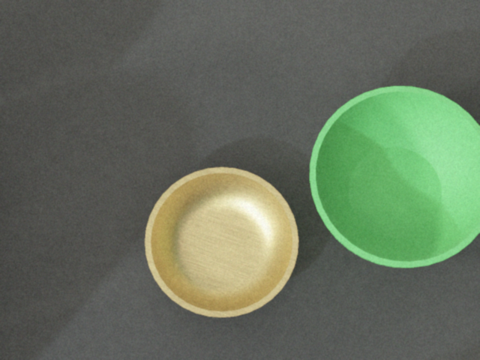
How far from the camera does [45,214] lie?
72.4 cm

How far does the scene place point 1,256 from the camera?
718mm

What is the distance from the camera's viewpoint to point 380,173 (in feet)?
2.388

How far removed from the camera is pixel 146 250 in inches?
27.52

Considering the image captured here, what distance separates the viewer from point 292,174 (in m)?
0.731

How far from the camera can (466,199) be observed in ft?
2.337

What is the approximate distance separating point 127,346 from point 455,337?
172 mm

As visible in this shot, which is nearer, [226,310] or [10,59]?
[226,310]

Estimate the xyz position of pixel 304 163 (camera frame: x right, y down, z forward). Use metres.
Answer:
(0.035, -0.009, 0.733)

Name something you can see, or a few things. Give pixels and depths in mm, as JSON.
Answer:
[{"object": "bowl", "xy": [221, 242], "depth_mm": 717}]

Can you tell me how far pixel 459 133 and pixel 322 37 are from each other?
9.7cm

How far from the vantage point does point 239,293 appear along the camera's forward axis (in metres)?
0.707

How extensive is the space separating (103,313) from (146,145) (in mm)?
95

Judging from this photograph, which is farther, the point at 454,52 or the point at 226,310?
the point at 454,52

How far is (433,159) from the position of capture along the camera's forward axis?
728mm

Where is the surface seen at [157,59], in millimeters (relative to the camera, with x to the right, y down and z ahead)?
(-45, -67, 747)
